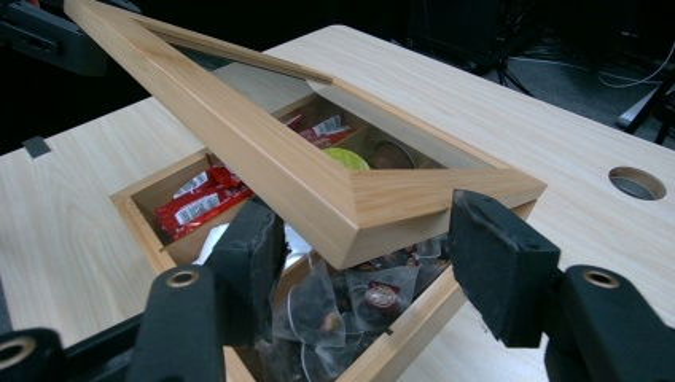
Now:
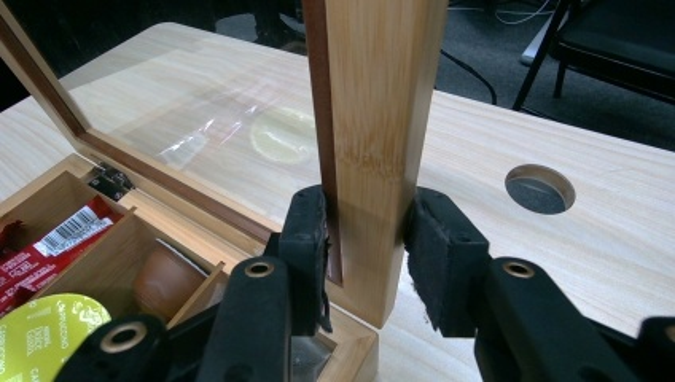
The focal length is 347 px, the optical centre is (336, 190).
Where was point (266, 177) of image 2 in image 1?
hidden
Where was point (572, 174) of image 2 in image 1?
[666, 180]
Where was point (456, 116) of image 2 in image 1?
[573, 126]
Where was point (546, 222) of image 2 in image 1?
[639, 203]
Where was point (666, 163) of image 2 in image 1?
out of view
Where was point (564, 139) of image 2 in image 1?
[664, 157]
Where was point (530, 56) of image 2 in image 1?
[628, 119]
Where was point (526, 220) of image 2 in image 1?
[622, 198]
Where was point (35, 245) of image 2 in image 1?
[312, 129]
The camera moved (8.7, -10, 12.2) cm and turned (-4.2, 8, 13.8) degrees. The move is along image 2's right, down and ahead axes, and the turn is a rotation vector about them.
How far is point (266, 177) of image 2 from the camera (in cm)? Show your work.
Match in image 1: hidden, so can't triangulate
Estimated depth ≈ 30.0 cm
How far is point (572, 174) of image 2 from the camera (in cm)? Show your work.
Match in image 1: (666, 180)
Lens distortion: small
With the camera's turn undone = (666, 180) rotated by (4.2, -8, -13.8) degrees = (574, 92)
Parallax in y = 92 - 174 = -82 px
Pixels from centre = 92 - 190 = -98 px
Depth = (focal length × move down - pixels from centre × move ahead) / parallax = (347 × (-10) - (-98) × 12.2) / (-82) = (-3470 - (-1195.6)) / (-82) = -2274.4 / (-82) = 27.7 cm
